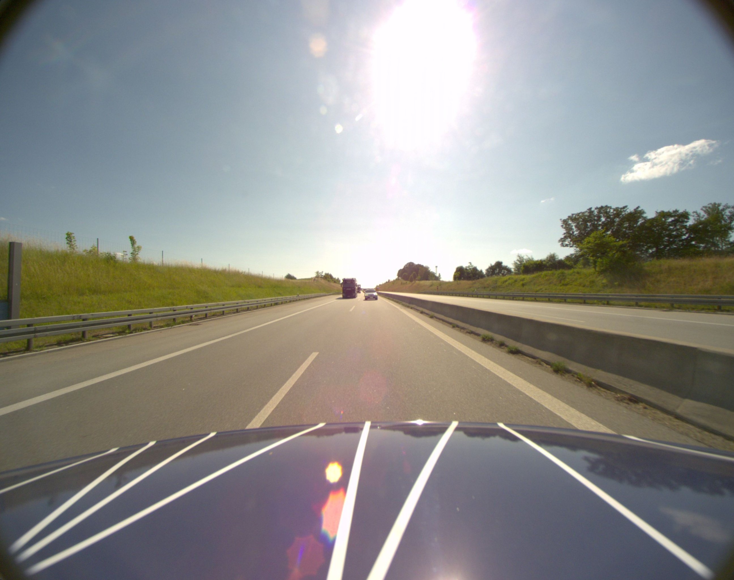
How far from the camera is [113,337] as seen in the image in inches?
379

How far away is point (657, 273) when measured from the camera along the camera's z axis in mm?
20099

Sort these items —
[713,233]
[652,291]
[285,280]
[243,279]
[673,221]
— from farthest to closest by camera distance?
[673,221]
[713,233]
[285,280]
[243,279]
[652,291]

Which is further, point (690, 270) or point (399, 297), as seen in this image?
point (399, 297)

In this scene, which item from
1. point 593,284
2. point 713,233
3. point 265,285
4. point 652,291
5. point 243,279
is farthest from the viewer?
point 713,233

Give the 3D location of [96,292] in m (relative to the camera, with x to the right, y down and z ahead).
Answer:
(-13.34, -0.04, 12.67)

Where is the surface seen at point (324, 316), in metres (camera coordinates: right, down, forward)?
(-2.74, 1.48, 16.23)

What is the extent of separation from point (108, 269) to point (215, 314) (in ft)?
20.0

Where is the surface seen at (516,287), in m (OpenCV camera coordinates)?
(21.05, -0.83, 36.60)

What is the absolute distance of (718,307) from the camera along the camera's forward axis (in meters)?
13.0

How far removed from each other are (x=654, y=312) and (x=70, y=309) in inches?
1172

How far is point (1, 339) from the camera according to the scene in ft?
21.2

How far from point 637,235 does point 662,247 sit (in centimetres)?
880

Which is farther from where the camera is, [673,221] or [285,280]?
[673,221]

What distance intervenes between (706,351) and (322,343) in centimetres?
1032

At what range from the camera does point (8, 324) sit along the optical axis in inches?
309

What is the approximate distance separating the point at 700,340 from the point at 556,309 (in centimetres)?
1157

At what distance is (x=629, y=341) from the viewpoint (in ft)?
26.2

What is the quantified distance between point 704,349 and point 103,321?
20487mm

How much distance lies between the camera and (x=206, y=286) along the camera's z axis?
21.9m

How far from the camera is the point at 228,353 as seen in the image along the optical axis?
7.13 m

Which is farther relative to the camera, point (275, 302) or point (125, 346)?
point (275, 302)

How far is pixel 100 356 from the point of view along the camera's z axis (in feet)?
24.4
